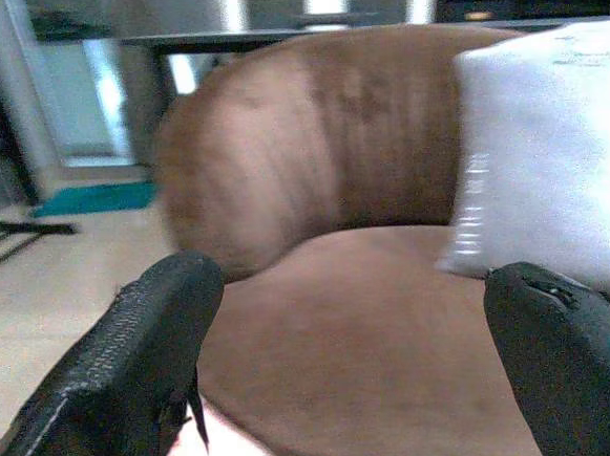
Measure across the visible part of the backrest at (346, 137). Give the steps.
True size ≈ 38.0 cm
Opposite edges: (318, 35), (370, 225)
Size in the image = sqrt((370 - 318)^2 + (225 - 35)^2) = 197 px
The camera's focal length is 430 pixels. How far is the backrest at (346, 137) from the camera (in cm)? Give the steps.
Depth = focal length * true size / size in the image = 430 * 38.0 / 197 = 82.9 cm
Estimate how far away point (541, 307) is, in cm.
7.8
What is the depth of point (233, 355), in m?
0.536
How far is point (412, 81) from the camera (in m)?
0.799
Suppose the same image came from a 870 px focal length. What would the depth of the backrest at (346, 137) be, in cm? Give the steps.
Depth = focal length * true size / size in the image = 870 * 38.0 / 197 = 167.8 cm
